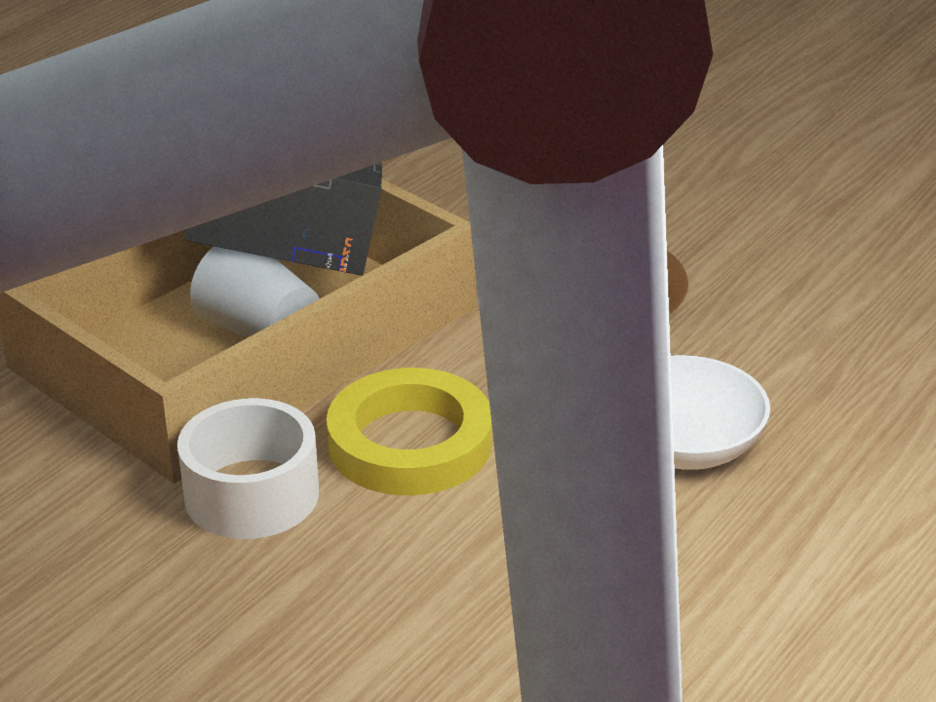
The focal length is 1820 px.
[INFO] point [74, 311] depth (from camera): 1.37 meters
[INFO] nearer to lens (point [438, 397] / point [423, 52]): point [423, 52]
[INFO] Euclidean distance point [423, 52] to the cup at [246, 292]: 0.83 meters
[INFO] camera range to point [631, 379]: 0.62 meters
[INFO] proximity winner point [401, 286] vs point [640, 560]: point [640, 560]
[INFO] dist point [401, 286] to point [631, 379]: 0.74 meters
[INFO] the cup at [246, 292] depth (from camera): 1.33 meters
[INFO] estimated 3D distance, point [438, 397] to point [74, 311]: 0.29 meters
